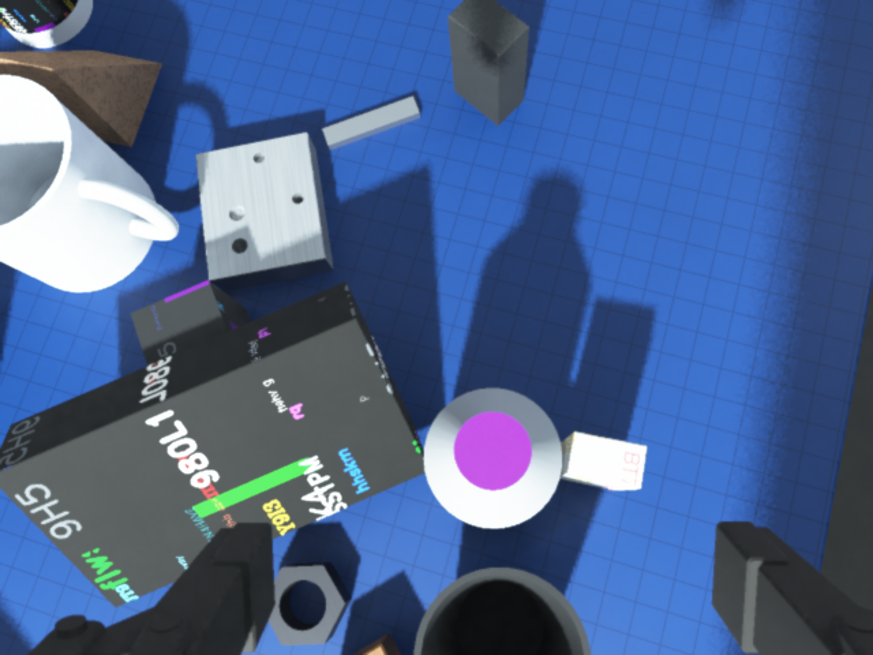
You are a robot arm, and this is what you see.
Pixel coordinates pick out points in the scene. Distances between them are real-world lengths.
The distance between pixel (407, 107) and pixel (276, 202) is 4 in.
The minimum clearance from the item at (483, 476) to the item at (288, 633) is 3 in.
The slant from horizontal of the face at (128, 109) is 90°.
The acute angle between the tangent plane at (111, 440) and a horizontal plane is 46°.
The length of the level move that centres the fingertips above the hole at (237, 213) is 9 in.
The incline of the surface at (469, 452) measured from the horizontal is 0°.
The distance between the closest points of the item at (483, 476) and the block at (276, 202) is 5 in.
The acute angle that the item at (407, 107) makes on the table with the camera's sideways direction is 20°.
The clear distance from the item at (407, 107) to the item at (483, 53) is 1 in.
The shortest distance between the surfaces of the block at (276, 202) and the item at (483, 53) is 4 in.
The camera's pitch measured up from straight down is 14°.
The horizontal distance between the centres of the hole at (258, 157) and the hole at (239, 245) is 2 in.
